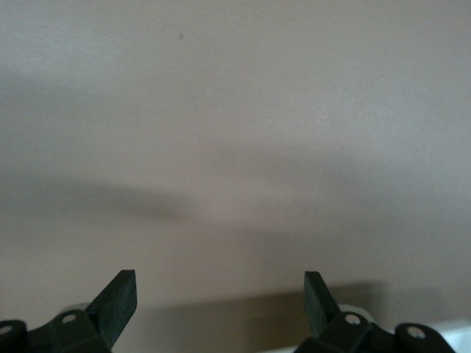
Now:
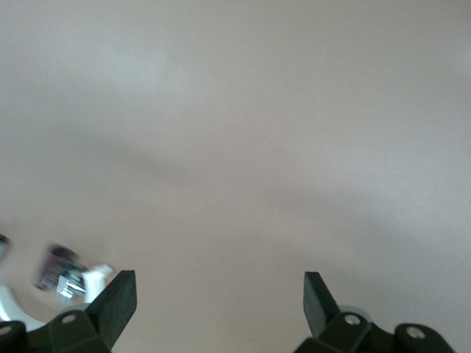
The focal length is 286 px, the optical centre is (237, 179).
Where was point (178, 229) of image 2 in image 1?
[47, 199]
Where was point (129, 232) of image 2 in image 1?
out of view
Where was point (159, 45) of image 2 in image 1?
out of view
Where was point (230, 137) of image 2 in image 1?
[87, 21]
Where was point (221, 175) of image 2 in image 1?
[91, 94]
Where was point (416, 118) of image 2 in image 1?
out of view
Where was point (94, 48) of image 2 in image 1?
out of view
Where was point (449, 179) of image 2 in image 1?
[442, 36]
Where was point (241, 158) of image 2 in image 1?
[116, 57]
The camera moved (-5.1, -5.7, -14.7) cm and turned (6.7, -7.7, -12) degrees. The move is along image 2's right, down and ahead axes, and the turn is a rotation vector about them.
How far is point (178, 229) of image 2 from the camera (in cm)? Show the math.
Match in image 1: (47, 199)
Lens distortion: small
Without the rotation = (47, 199) rotated by (-6.7, 7.7, 12) degrees = (94, 196)
Disparity in x = 94 − 178 = -84 px
Pixels from centre = 94 − 237 = -143 px
Depth = (focal length × move right − pixels from centre × move ahead) / disparity = (286 × (-5.1) − (-143) × (-14.7)) / (-84) = (-1458.6 − 2102.1) / (-84) = -3560.7 / (-84) = 42.4 cm
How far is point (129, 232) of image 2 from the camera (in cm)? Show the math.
Match in image 1: out of view, so can't triangulate
Depth ≈ 42.1 cm
